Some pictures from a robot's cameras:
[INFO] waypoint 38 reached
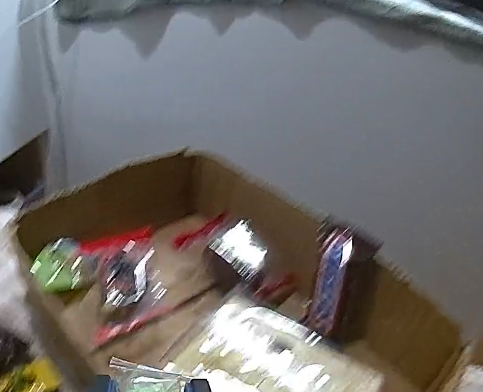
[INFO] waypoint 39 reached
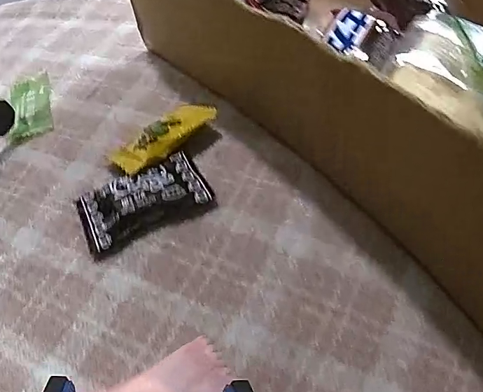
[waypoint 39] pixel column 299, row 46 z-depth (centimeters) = 13
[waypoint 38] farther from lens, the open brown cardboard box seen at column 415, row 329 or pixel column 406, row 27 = pixel column 406, row 27
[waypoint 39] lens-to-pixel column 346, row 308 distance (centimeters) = 14
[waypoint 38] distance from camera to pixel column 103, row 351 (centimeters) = 24
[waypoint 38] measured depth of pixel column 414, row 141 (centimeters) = 63
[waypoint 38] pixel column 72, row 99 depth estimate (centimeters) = 77
